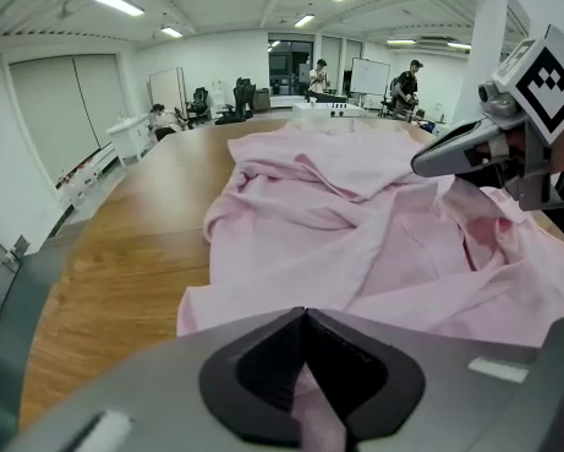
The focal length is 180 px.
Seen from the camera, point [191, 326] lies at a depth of 5 inches.
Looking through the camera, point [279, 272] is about 6 inches away.
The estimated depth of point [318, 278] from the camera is 6 inches.
